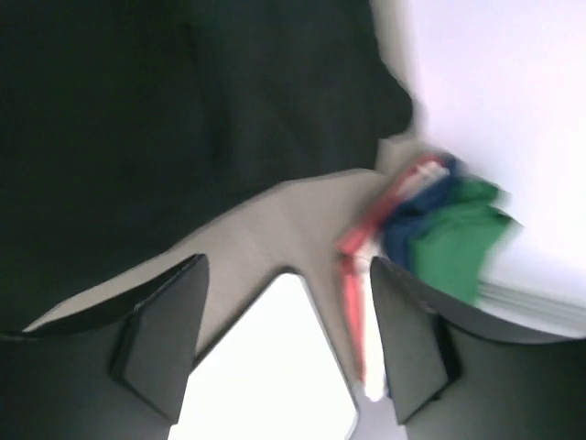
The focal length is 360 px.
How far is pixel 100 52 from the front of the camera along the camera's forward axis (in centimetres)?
17.4

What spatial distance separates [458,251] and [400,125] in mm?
159

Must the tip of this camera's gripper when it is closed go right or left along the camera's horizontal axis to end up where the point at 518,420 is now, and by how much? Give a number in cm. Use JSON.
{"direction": "right", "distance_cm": 3.9}

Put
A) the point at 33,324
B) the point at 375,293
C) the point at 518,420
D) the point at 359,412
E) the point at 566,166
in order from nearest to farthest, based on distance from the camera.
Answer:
the point at 518,420
the point at 375,293
the point at 33,324
the point at 566,166
the point at 359,412

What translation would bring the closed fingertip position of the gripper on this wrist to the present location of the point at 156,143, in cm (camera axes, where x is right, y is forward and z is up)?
(-7.4, 5.0, 6.0)

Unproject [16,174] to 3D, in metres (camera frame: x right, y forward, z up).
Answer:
(-0.125, 0.159, 0.020)

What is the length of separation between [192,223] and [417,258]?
0.745 feet

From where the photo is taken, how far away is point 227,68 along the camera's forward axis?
8.95 inches

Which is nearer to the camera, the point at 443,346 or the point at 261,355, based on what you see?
the point at 443,346

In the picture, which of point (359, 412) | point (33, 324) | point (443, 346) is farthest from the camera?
point (359, 412)

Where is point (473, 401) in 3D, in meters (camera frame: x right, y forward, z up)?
(0.033, 0.065, -0.034)

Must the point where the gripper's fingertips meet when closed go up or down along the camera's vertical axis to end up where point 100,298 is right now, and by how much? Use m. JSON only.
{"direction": "down", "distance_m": 0.027}

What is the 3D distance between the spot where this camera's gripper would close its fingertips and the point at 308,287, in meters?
0.202

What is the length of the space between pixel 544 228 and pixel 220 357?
431mm

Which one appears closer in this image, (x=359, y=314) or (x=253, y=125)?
(x=253, y=125)

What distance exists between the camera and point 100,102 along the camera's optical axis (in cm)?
17.6

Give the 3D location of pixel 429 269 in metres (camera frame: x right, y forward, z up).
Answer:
(0.135, 0.357, -0.050)

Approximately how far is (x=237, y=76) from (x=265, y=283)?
165 millimetres

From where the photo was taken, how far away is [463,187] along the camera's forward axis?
43.9 cm

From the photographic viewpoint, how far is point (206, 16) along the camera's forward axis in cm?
20.9

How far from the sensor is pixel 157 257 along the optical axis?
0.226m

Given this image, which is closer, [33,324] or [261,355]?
[33,324]

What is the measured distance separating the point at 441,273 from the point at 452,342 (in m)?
0.316

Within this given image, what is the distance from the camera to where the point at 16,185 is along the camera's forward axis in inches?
6.32

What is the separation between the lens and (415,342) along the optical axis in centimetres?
9.5

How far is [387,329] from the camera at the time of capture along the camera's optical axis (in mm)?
122

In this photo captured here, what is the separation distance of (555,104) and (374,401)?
42.7 centimetres
